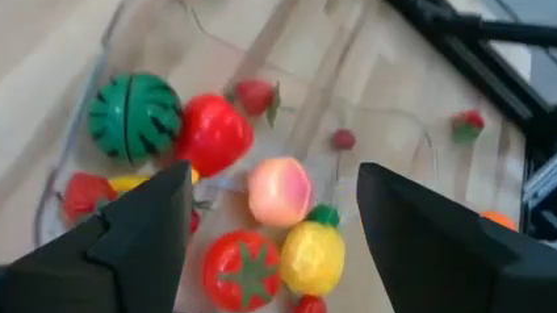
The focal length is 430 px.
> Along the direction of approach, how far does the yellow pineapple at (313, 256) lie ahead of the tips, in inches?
6.2
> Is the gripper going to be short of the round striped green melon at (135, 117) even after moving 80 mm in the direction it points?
yes
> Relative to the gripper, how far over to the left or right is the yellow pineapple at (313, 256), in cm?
right: 4.5
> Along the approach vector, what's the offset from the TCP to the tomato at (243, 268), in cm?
12.5
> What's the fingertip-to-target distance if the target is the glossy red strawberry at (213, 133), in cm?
18.6
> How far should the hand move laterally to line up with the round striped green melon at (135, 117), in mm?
left: 73
